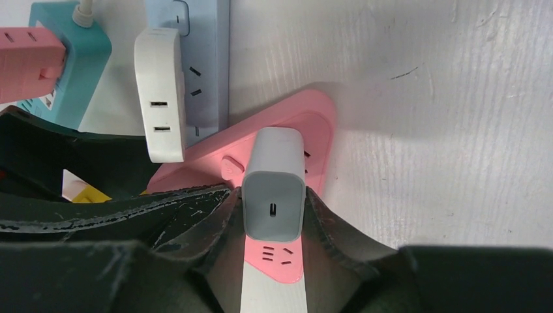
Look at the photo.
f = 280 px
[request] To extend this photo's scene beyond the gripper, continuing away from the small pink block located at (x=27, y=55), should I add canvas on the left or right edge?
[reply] right
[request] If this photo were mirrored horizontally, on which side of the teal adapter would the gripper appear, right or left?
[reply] left
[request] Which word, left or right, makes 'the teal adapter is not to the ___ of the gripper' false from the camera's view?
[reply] left
